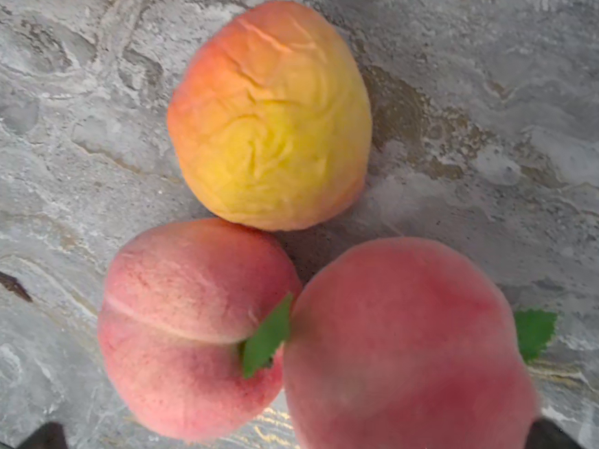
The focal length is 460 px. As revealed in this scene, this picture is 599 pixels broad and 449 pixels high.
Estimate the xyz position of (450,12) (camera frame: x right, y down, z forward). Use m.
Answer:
(0.060, -0.079, 0.176)

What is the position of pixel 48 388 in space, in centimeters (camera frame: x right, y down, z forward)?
(-13.4, 8.1, 25.4)

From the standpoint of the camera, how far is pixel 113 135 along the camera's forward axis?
230 mm

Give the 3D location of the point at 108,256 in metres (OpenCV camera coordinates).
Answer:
(-0.096, 0.014, 0.236)

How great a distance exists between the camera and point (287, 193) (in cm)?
14.4

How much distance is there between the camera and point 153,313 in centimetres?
14.9

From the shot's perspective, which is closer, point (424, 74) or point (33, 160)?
point (424, 74)

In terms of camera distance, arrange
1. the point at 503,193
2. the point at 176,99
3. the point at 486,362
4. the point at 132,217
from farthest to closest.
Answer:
1. the point at 132,217
2. the point at 503,193
3. the point at 176,99
4. the point at 486,362

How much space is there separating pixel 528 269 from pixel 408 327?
79 millimetres

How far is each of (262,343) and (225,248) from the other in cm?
3.3

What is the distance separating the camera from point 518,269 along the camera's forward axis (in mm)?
176

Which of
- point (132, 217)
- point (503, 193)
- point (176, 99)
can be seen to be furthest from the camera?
point (132, 217)

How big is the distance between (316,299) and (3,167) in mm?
210

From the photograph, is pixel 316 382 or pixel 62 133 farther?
pixel 62 133

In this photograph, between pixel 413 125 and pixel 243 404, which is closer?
pixel 243 404

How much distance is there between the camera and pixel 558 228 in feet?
0.559

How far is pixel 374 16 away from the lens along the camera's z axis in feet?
0.608

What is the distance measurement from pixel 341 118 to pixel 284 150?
21 millimetres

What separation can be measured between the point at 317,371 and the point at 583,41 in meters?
0.144

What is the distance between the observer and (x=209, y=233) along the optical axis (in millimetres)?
159

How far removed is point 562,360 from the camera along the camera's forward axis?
0.174 meters

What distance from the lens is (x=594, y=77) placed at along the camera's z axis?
0.534ft
